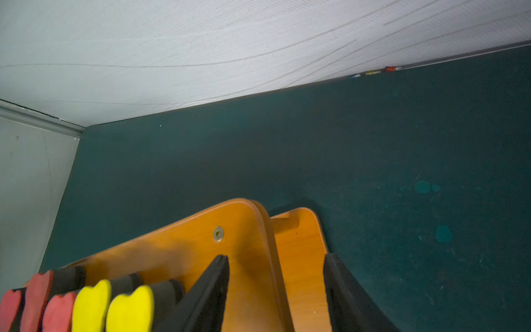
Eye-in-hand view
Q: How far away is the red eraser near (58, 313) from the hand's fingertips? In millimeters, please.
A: 161 mm
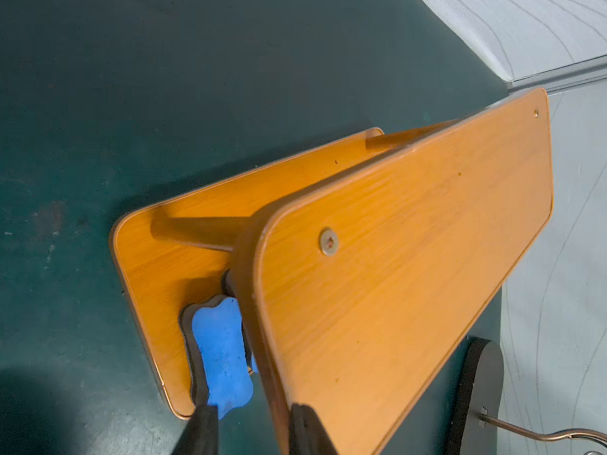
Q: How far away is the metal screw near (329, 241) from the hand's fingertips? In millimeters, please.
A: 54 mm
